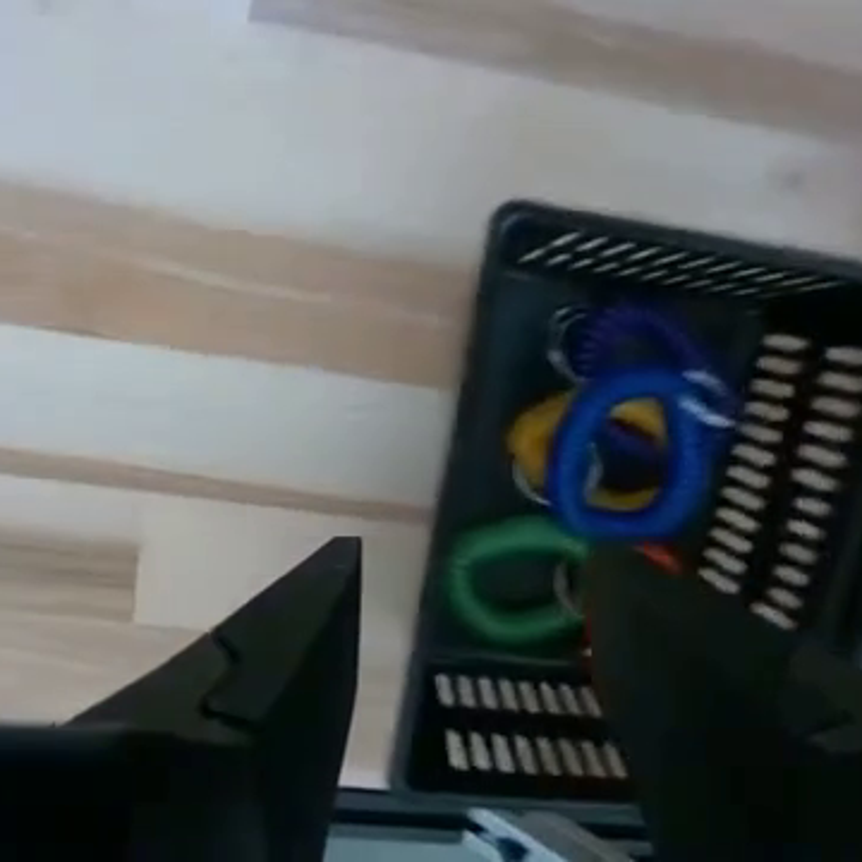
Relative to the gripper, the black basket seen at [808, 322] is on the right.
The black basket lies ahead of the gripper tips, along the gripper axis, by one hundred sixteen millimetres.
